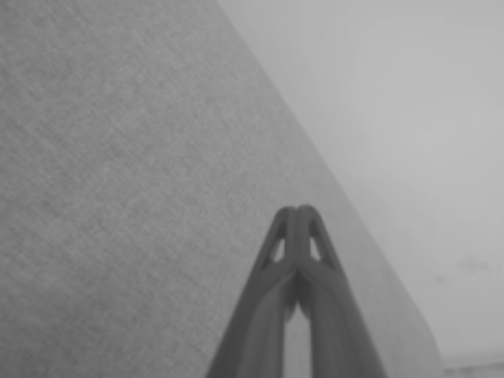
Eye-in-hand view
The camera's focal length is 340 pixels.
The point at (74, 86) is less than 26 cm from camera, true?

Yep

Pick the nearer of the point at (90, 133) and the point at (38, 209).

The point at (38, 209)

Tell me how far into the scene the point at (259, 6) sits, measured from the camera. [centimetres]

56.3 cm

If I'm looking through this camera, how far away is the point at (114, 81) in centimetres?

21.5 cm

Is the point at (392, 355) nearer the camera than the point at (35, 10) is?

Nope

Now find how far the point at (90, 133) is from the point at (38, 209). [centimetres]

4.9 cm

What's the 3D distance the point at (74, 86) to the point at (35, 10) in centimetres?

4.3 cm

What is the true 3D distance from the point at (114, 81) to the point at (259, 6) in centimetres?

43.2 cm

